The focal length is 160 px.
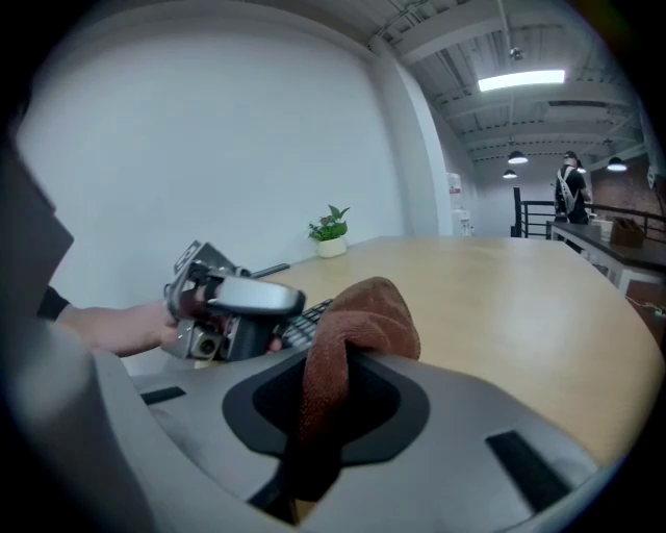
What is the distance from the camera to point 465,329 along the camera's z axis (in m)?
0.158

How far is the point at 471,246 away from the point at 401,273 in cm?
37.6

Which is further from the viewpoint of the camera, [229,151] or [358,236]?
[358,236]

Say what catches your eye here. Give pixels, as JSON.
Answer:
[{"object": "rust-brown terry cloth", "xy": [358, 323]}]

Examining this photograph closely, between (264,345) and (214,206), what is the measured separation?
62.4 centimetres

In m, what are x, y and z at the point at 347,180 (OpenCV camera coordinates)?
(0.095, -0.514, 0.878)

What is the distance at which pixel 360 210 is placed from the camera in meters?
0.961

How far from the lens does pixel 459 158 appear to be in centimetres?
276.5

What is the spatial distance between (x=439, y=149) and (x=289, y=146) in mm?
1546

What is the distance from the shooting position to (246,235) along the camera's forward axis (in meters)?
0.607

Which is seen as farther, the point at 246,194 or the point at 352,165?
the point at 352,165

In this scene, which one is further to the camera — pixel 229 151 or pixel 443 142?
pixel 443 142

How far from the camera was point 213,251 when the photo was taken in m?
0.173

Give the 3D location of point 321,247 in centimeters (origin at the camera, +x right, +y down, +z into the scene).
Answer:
(-4.6, -8.2, 69.6)

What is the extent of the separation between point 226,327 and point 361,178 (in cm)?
106.5

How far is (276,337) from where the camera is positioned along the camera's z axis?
0.163m

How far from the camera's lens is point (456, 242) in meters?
0.555

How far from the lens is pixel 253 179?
1.938 feet
